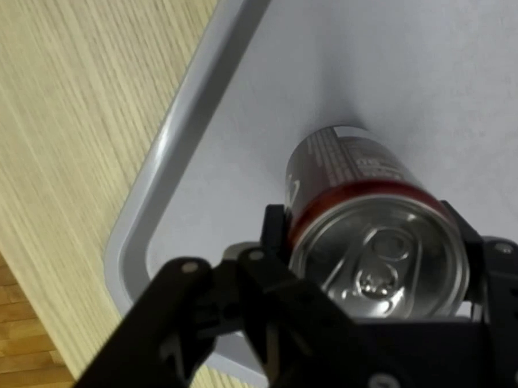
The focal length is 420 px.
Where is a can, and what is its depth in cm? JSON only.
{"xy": [376, 242], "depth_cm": 13.7}
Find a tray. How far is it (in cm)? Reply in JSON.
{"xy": [483, 69], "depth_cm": 21.4}
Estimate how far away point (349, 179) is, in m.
0.141
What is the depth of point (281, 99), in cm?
22.4
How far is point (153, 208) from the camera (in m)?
0.241
